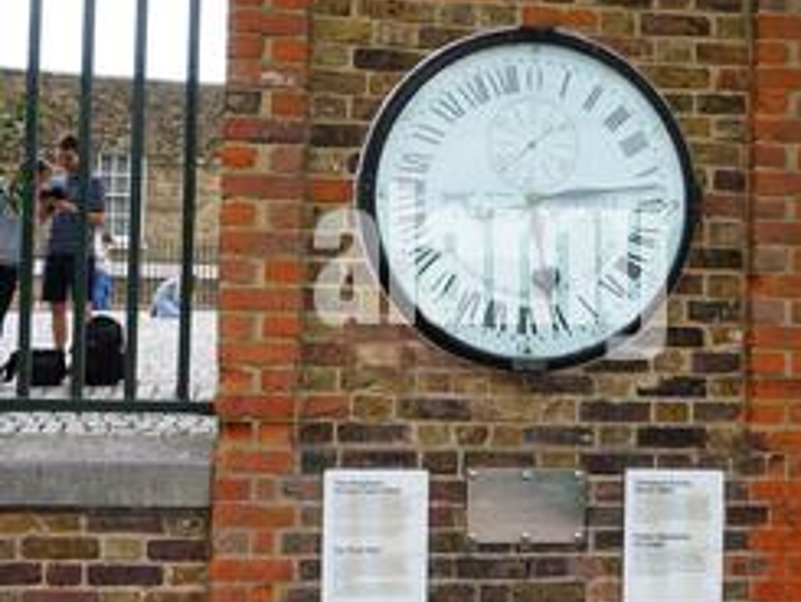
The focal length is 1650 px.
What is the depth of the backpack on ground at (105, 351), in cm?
583.2
